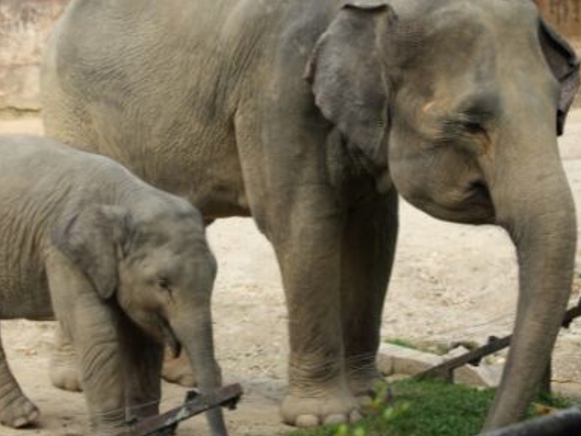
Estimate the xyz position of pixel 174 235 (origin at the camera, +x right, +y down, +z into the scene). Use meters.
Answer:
(-0.43, 0.06, 12.28)

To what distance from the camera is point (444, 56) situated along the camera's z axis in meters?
11.5

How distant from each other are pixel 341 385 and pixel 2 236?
1.52 metres

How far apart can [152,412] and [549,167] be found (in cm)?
298

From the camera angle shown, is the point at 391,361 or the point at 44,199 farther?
the point at 391,361

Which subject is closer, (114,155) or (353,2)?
(353,2)

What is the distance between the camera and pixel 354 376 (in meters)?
14.5

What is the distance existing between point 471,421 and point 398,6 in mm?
1758

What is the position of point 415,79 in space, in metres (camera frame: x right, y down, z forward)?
(0.44, -0.49, 11.71)

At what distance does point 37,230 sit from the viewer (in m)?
13.1

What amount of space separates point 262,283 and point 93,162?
6.30 meters

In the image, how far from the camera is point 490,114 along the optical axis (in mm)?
10951

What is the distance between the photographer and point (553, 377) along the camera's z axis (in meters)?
15.6

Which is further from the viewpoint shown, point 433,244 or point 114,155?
point 433,244

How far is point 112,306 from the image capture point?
1264cm

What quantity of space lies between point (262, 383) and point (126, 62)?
1.69m

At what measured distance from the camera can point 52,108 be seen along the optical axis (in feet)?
51.9

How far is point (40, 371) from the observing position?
1599cm

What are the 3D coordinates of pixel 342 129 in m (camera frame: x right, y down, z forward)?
(0.19, -0.32, 12.14)

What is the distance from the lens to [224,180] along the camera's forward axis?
1421 cm

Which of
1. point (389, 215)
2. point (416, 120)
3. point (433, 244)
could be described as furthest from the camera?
point (433, 244)

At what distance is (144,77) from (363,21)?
2.90 m

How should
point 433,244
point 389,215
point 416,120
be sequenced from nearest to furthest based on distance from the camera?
point 416,120 → point 389,215 → point 433,244
